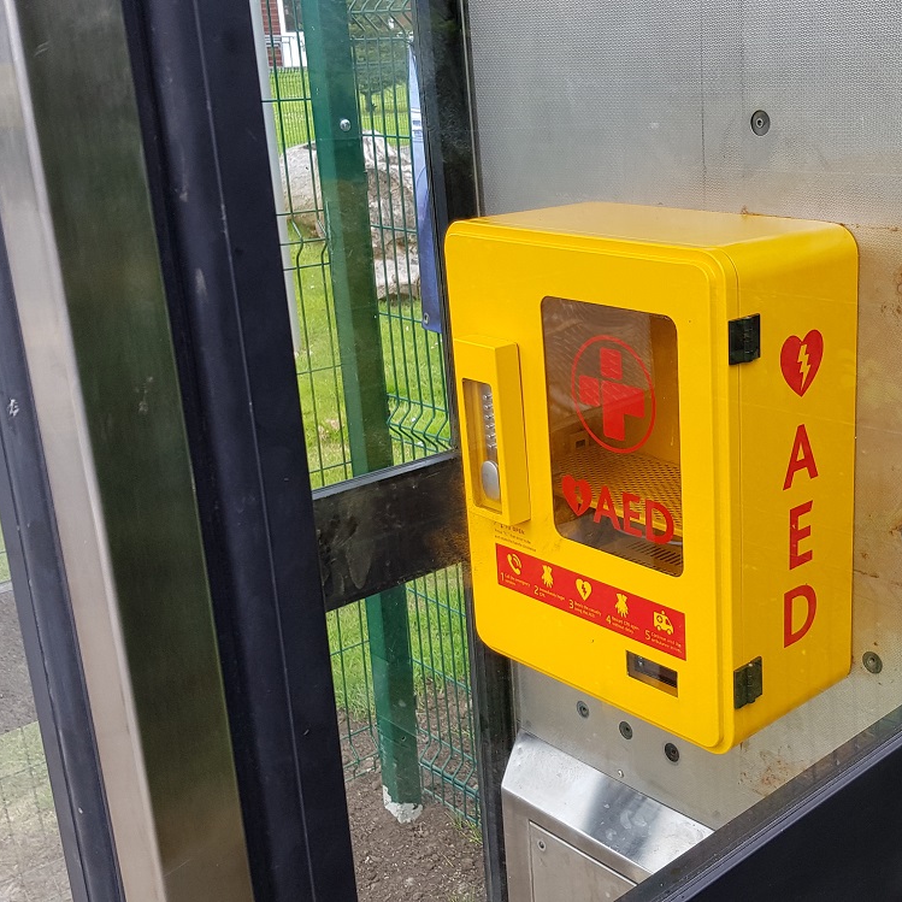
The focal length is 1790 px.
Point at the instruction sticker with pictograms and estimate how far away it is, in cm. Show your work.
Pixel: (594, 601)
Opposite edges: (499, 561), (685, 640)
Apparent size = √((685 - 499)² + (640 - 561)²) = 202 px
Actual size ≈ 19.0 cm
Depth = focal length × actual size / apparent size = 1790 × 19.0 / 202 = 168.4 cm
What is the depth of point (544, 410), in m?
1.629
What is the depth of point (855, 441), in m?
1.605
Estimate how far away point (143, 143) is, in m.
0.985
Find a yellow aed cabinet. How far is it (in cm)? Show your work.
Pixel: (661, 454)
Opposite edges: (613, 204), (719, 747)
Apparent size = √((719 - 613)² + (747 - 204)²) = 553 px
Actual size ≈ 49.5 cm
Depth = focal length × actual size / apparent size = 1790 × 49.5 / 553 = 160.2 cm
